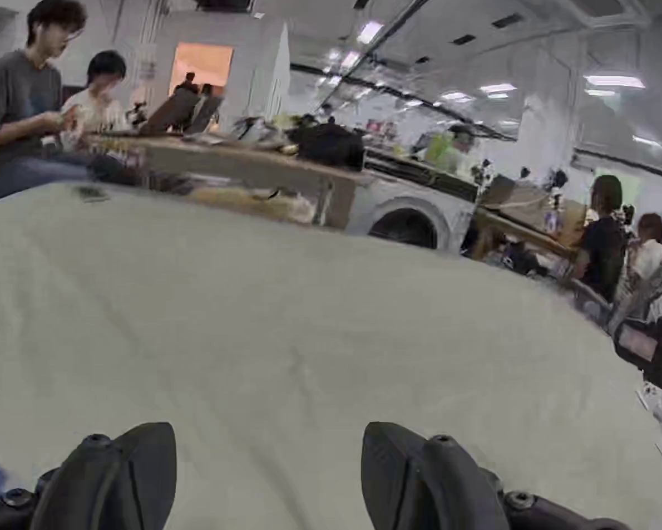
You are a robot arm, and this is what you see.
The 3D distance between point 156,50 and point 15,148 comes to 5.571 meters.
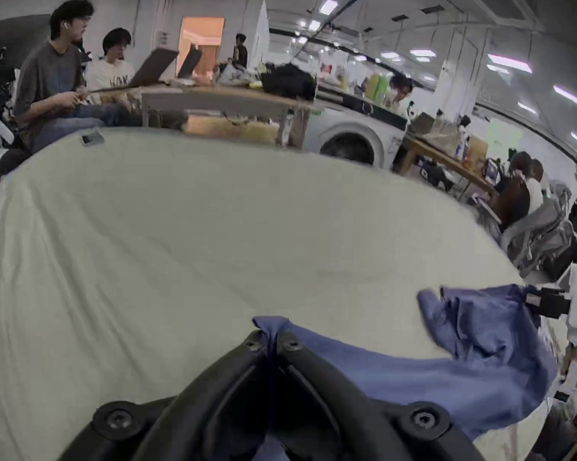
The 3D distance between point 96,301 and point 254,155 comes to 0.577 meters.
